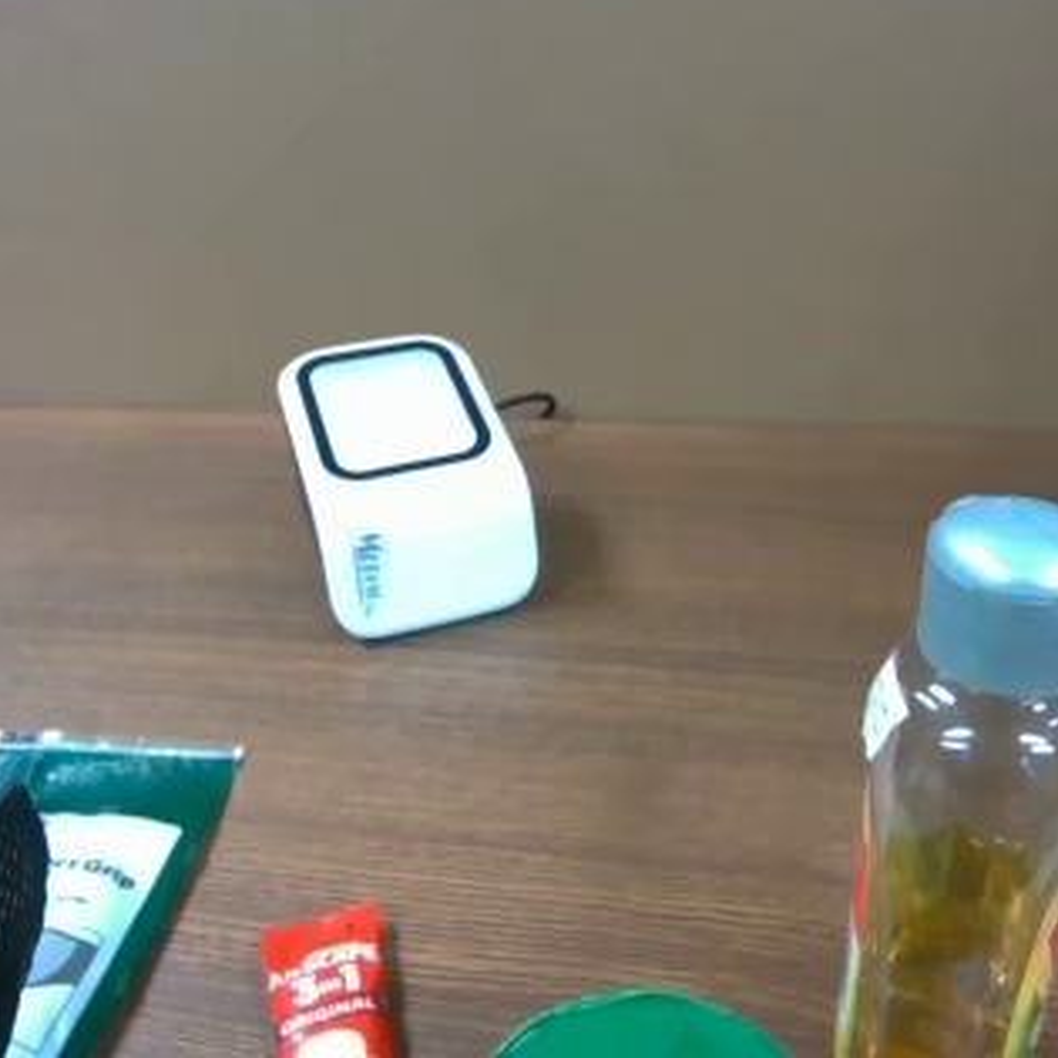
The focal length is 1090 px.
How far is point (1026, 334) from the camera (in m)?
0.587
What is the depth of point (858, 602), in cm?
45.9
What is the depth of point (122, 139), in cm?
61.0
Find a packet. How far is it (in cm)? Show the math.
Location: (324, 958)
Endpoints: (266, 993), (386, 979)
Size in pixels = √((386 − 266)² + (993 − 979)²) = 121 px
Actual size ≈ 3.2 cm
Depth = focal length × actual size ÷ size in pixels = 1090 × 3.2 ÷ 121 = 28.8 cm
